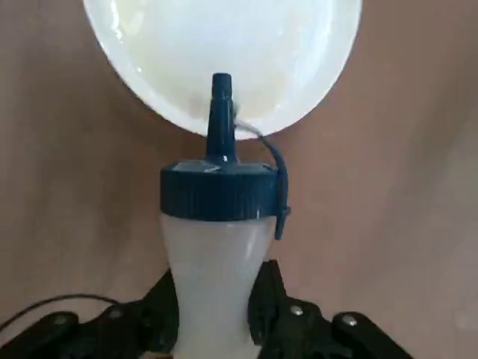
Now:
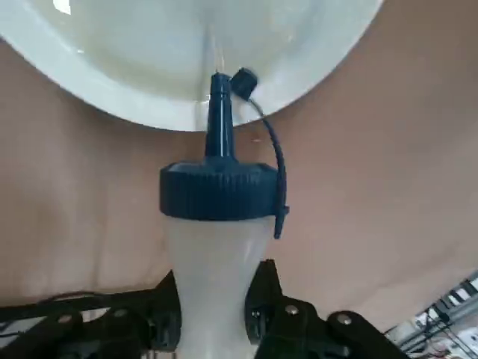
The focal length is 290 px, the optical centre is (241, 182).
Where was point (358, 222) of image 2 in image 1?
[360, 272]
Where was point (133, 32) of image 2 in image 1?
[184, 62]
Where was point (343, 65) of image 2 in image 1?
[327, 107]
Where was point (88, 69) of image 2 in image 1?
[150, 81]
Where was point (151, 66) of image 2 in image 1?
[192, 89]
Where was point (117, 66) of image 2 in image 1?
[169, 84]
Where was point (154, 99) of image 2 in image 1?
[193, 111]
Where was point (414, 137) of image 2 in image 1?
[391, 177]
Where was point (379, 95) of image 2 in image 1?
[357, 134]
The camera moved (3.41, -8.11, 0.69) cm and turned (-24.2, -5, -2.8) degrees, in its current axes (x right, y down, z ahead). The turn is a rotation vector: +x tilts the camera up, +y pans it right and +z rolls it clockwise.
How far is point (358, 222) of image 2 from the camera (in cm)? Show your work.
Match in image 1: (360, 272)
Lens distortion: small
Corrected for the turn = (360, 272) rotated by (24.2, 5, 2.8) degrees = (383, 154)
Parallax in y = 154 − 222 = -68 px
Pixels from centre = 154 − 182 = -28 px
Depth = (focal length × move down − pixels from centre × move ahead) ÷ parallax = (290 × (-8.11) − (-28) × 0.69) ÷ (-68) = (-2351.9 − (-19.32)) ÷ (-68) = -2332.58 ÷ (-68) = 34.3 cm
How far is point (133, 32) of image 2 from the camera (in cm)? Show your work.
Match in image 1: (184, 62)
Lens distortion: small
Corrected for the turn = (184, 62) rotated by (24.2, 5, 2.8) degrees = (207, -125)
Parallax in y = -125 − 32 = -157 px
Pixels from centre = -125 − 182 = -307 px
Depth = (focal length × move down − pixels from centre × move ahead) ÷ parallax = (290 × (-8.11) − (-307) × 0.69) ÷ (-157) = (-2351.9 − (-211.83)) ÷ (-157) = -2140.07 ÷ (-157) = 13.6 cm
